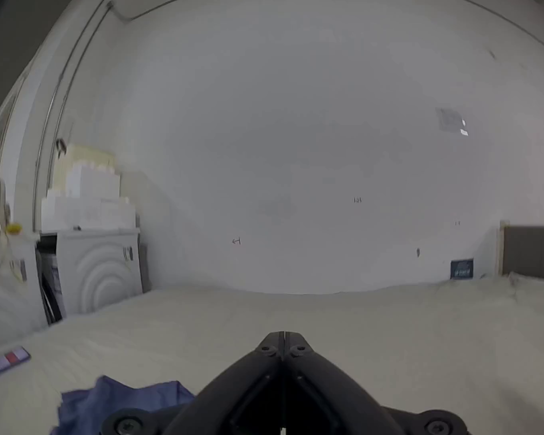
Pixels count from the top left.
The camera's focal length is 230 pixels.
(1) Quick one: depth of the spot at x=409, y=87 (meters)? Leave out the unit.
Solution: 1.061
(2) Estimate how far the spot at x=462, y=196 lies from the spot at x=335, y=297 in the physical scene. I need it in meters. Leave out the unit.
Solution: 0.940
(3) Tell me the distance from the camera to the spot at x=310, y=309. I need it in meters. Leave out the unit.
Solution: 0.816
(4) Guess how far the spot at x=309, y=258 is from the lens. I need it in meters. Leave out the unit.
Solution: 1.120
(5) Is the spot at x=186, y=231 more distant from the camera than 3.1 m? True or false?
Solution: False
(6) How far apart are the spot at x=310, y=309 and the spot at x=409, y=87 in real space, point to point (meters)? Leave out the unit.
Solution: 1.367
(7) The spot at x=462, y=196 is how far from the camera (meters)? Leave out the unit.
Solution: 0.985
